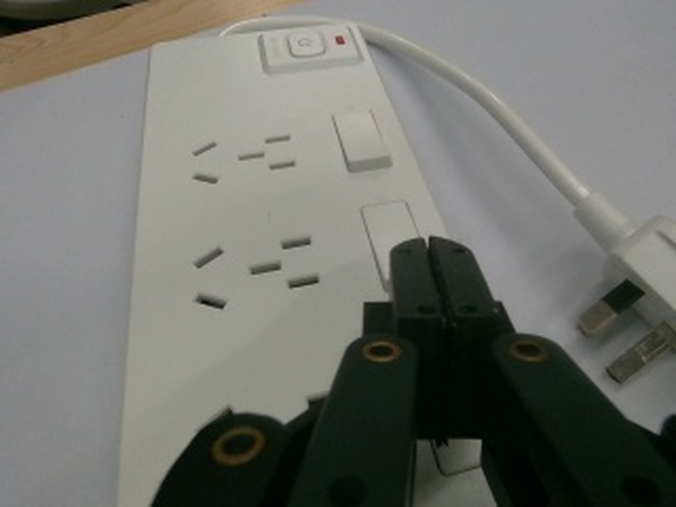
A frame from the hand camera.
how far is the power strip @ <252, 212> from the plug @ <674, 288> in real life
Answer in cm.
11.2
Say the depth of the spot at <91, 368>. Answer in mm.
134
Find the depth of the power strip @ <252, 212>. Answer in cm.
13.3
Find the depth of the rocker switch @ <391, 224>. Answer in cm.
12.8
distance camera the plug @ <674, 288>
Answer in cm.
10.3
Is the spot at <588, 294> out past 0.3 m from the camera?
no
